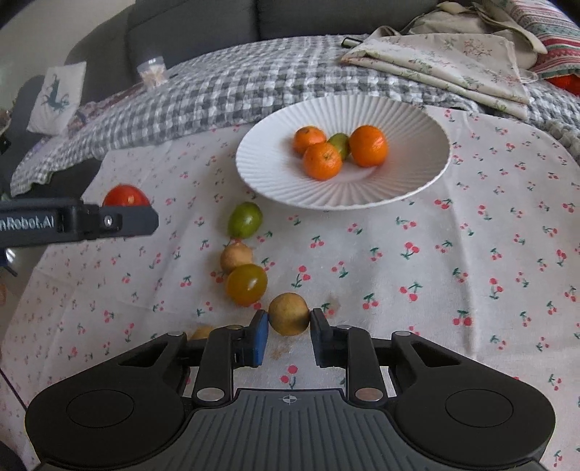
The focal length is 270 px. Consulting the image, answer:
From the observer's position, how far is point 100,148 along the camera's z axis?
46.4cm

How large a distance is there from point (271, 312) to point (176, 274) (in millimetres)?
134

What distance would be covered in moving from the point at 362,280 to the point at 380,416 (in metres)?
0.149

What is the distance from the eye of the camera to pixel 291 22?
60.8 centimetres

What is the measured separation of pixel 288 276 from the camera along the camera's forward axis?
8.30 inches

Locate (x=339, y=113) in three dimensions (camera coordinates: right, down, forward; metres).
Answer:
(0.060, -0.171, 0.303)

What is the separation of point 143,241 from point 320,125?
0.251 metres

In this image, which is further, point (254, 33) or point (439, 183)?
point (254, 33)

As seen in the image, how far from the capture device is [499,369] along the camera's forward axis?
12.7cm

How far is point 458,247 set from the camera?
0.190 meters

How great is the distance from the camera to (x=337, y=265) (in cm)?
20.6

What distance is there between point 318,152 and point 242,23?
2.617 ft

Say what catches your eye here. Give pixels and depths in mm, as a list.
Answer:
- tan fruit [289, 313]: 133 mm
- plate [417, 120]: 252 mm

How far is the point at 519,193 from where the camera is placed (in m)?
0.199

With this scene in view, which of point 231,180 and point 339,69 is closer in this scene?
point 231,180

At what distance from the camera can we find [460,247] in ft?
0.621

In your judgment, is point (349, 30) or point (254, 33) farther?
point (254, 33)

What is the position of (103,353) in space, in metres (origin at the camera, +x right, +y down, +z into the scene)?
(-0.177, 0.097, 0.198)
